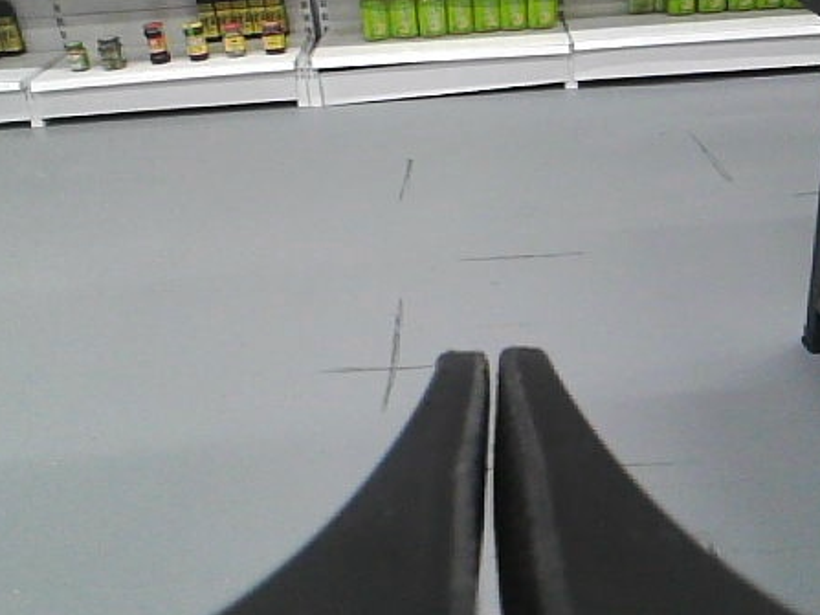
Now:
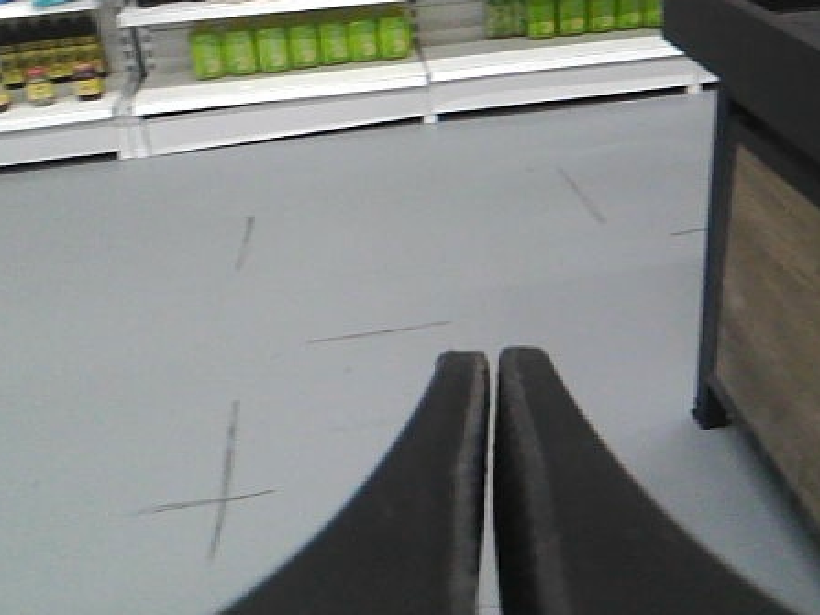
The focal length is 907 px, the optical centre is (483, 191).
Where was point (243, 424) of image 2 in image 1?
[406, 319]
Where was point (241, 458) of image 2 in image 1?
[405, 342]
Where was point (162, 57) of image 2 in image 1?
[335, 20]
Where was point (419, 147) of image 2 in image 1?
[560, 109]
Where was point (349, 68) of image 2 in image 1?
[499, 36]
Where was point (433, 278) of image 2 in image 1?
[570, 217]
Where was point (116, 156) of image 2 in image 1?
[296, 104]
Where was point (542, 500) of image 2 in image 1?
on the gripper
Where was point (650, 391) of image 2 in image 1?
[762, 319]
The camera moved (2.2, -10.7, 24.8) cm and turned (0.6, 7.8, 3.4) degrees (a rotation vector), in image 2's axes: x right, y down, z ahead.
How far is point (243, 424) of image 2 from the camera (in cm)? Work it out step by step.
In image 1: (406, 319)
Lens distortion: small
Without the rotation = (406, 319) rotated by (-0.6, -7.8, -3.4) degrees = (288, 340)
Parallax in y = 340 - 424 = -84 px
Pixels from centre = 340 - 191 = 149 px
Depth = (focal length · move down - pixels from centre · move ahead) / parallax = (907 · (-10.7) - 149 · 24.8) / (-84) = (-9704.9 - 3695.2) / (-84) = -13400.1 / (-84) = 159.5 cm
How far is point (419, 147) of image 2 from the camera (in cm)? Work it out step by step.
In image 1: (560, 109)
Lens distortion: small
Without the rotation = (560, 109) rotated by (-0.6, -7.8, -3.4) degrees = (432, 118)
Parallax in y = 118 - 147 = -29 px
Pixels from centre = 118 - 191 = -73 px
Depth = (focal length · move down - pixels from centre · move ahead) / parallax = (907 · (-10.7) - (-73) · 24.8) / (-29) = (-9704.9 - (-1810.4)) / (-29) = -7894.5 / (-29) = 272.2 cm
